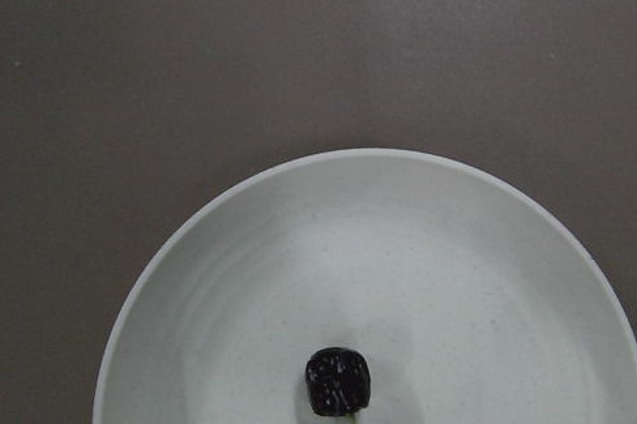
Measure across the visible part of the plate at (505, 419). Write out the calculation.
True span ≈ 19.0 cm
Opposite edges: (107, 349), (636, 349)
Span in pixels = 636 − 107 = 529 px
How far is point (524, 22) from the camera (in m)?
0.266
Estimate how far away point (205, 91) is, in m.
0.253
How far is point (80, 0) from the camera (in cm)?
25.4
